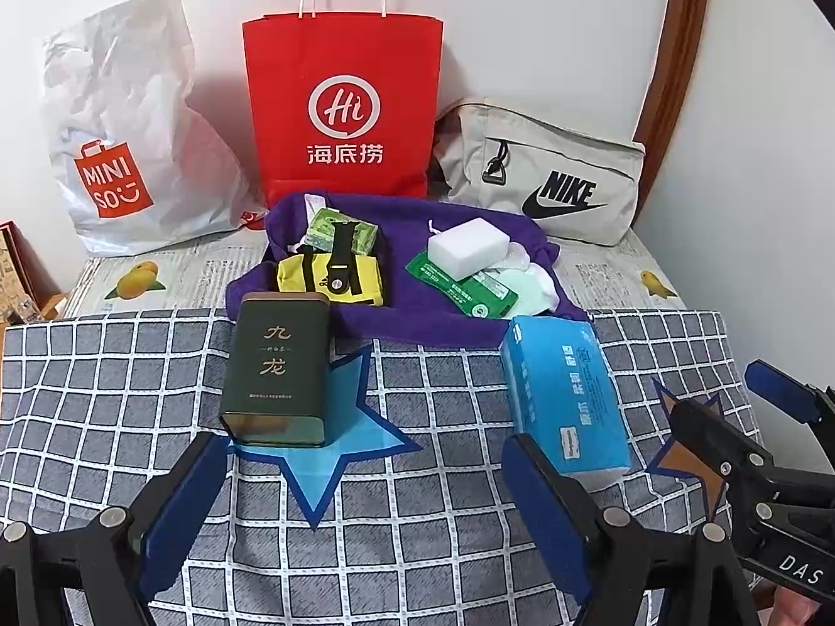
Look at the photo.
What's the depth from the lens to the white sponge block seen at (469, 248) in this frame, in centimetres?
38.6 centimetres from the camera.
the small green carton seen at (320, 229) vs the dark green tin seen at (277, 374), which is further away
The small green carton, by depth.
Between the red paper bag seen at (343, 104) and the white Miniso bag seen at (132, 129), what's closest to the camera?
The white Miniso bag is closest.
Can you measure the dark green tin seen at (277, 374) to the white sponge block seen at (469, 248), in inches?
approx 9.2 inches
